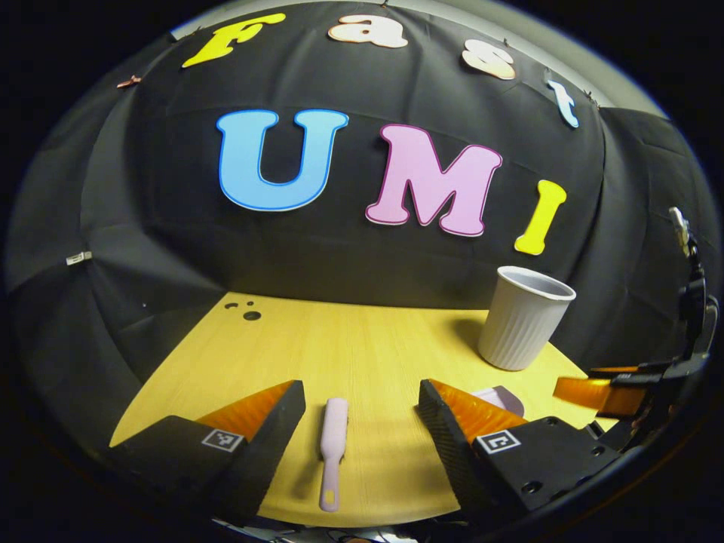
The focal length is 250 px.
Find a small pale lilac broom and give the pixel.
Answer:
(332, 445)

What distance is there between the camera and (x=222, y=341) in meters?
0.485

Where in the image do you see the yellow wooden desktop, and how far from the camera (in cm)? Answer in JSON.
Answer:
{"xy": [359, 339], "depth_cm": 57.5}

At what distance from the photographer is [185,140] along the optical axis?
39.7cm

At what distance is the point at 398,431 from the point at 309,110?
72.1cm

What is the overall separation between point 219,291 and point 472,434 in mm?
769

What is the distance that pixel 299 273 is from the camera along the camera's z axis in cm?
64.1

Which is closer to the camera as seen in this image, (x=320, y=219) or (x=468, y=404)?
(x=468, y=404)

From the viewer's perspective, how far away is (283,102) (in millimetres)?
382

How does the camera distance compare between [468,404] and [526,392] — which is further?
[526,392]

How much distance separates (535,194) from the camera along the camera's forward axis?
52.8cm

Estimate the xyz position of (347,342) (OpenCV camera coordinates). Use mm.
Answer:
(-35, 195, 558)

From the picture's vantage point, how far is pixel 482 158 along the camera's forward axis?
47.7 cm

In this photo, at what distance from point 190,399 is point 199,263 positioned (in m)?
0.444

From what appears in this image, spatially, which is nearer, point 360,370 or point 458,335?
point 360,370

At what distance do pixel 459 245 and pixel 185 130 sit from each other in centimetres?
81.8

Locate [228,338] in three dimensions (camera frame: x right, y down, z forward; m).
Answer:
(-0.322, 0.184, 0.498)

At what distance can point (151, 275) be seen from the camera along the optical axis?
49.1 centimetres

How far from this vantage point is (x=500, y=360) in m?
0.474
